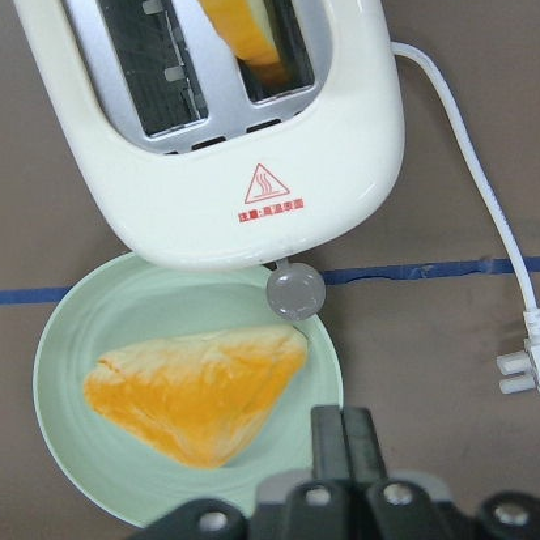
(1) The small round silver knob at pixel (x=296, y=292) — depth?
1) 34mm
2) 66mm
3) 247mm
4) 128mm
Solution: 3
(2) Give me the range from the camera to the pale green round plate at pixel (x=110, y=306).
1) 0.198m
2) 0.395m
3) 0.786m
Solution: 2
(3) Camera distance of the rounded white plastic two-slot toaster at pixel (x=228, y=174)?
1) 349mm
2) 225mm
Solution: 2
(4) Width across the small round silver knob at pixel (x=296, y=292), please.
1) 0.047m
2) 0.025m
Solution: 2
